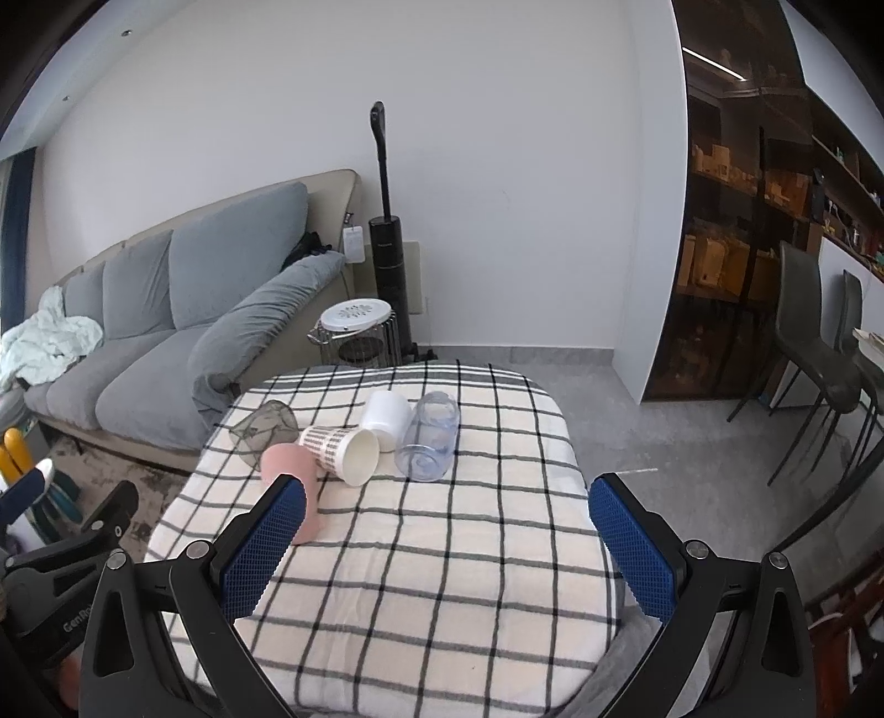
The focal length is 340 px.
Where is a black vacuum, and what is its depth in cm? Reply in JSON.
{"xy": [385, 230], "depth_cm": 104.2}
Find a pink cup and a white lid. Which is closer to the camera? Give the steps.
Pink cup: at (293, 459), depth ≈ 37.1 cm
White lid: at (354, 315), depth ≈ 79.1 cm
Depths: 37.1 < 79.1
Closer to the camera: pink cup
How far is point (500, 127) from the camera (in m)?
1.037
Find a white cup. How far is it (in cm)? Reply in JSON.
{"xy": [385, 412], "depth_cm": 44.9}
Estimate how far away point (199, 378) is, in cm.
54.8
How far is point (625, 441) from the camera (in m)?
1.135
